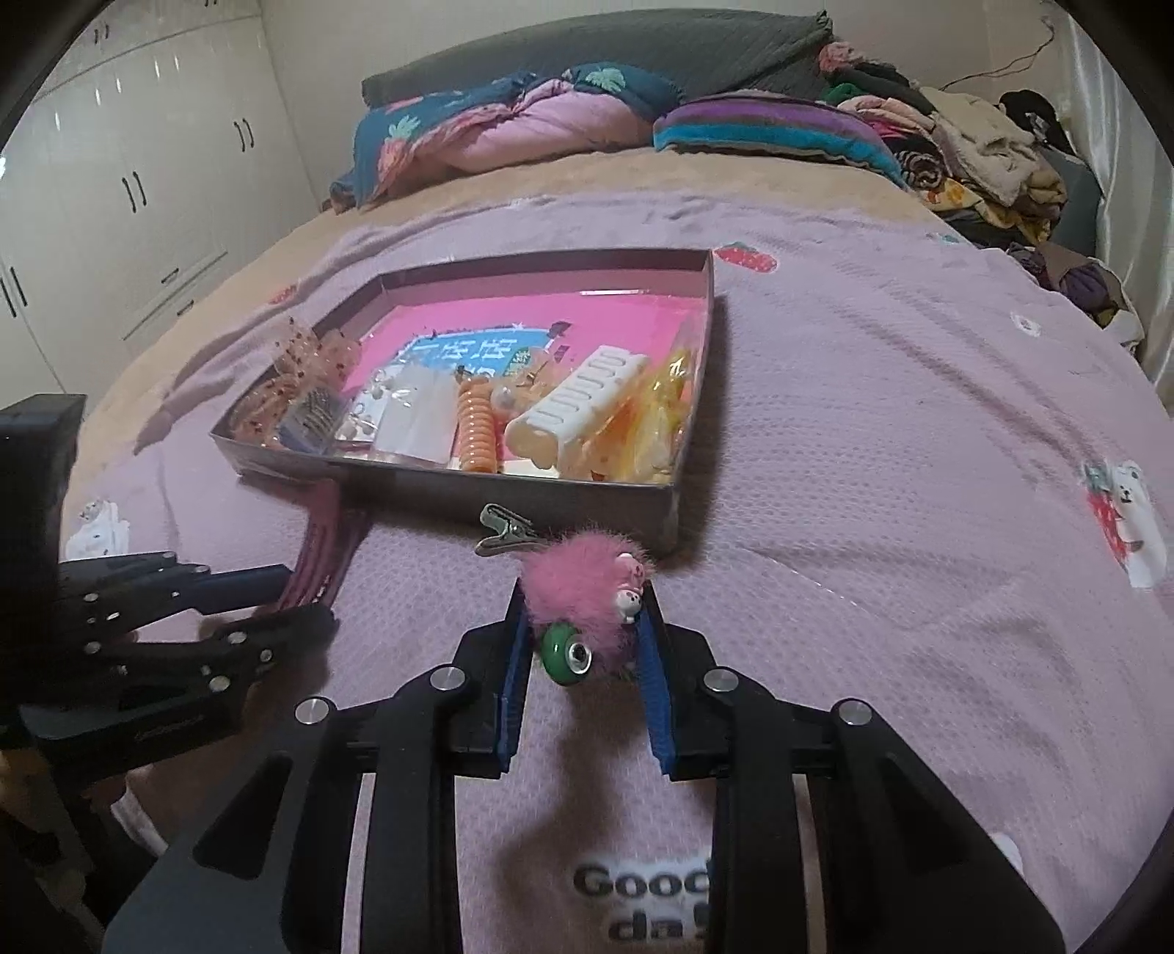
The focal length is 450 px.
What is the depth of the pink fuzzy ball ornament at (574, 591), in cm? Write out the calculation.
Physical size ≈ 3.0 cm
Edge pixels: (520, 576), (639, 610)
Apparent size = √((639 - 520)² + (610 - 576)²) = 124 px
Depth = focal length × physical size / apparent size = 450 × 3.0 / 124 = 10.9 cm
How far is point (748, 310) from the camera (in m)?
0.272
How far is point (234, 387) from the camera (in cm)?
34.7
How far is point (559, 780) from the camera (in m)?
0.118
